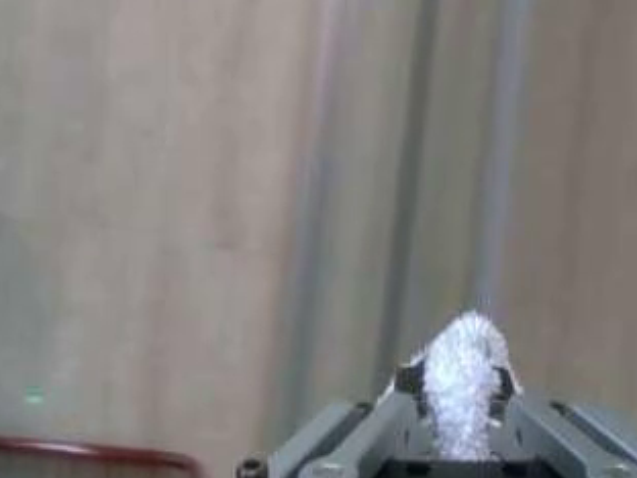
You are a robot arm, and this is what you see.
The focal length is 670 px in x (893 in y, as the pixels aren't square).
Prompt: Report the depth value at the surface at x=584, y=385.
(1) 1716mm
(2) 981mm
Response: 2

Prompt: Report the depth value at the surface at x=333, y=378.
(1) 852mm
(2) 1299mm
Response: 1

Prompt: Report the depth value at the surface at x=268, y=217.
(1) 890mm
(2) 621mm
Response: 1

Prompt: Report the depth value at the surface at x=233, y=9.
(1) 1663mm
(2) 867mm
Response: 2

